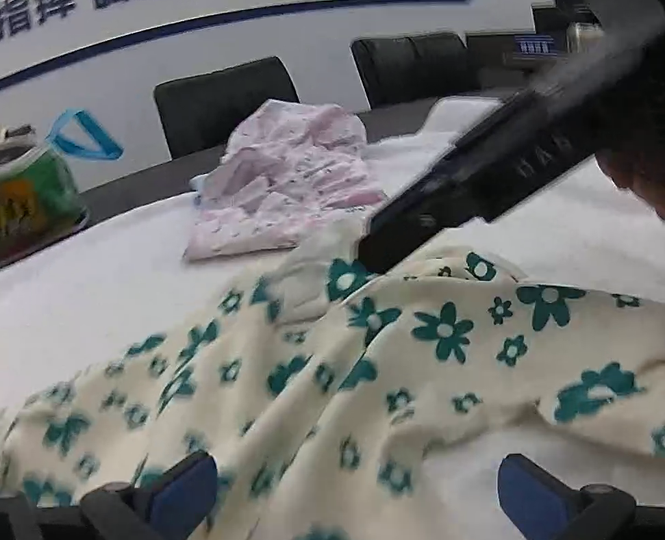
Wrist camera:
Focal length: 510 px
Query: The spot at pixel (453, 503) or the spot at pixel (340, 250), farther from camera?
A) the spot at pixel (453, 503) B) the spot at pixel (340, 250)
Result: B) the spot at pixel (340, 250)
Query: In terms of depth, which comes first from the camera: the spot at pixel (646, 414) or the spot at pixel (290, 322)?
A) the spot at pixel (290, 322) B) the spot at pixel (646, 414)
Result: B) the spot at pixel (646, 414)
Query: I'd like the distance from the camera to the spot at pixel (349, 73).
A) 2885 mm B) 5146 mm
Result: A) 2885 mm
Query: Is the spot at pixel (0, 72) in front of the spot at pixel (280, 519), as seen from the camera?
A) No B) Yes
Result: A) No
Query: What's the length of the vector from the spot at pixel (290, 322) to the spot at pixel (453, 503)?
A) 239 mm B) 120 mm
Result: B) 120 mm
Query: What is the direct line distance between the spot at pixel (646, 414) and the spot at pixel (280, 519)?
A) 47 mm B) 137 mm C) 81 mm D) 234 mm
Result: B) 137 mm
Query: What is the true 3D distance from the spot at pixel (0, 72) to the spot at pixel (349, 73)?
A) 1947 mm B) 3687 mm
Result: A) 1947 mm
